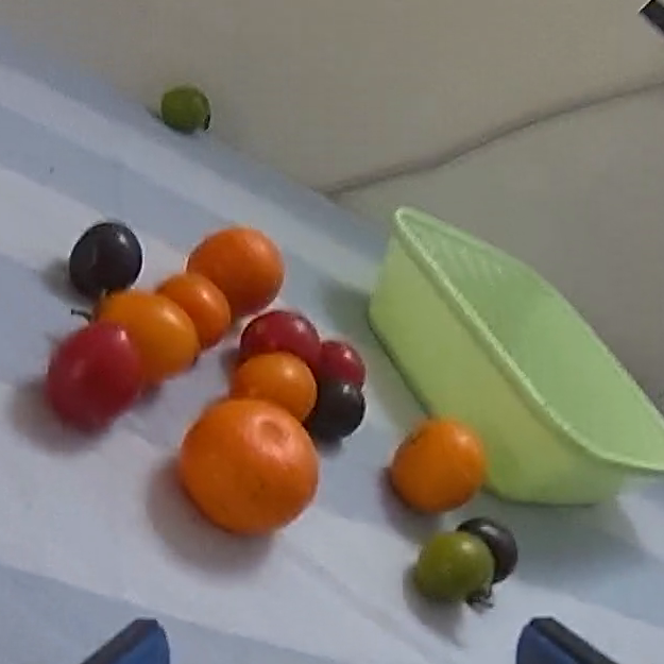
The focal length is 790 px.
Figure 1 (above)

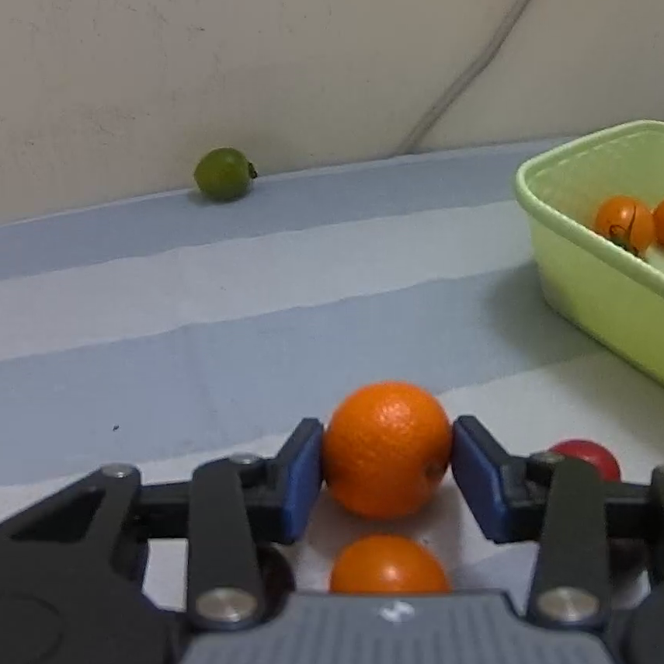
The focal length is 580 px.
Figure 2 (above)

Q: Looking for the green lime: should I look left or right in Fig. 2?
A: left
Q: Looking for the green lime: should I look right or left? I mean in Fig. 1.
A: right
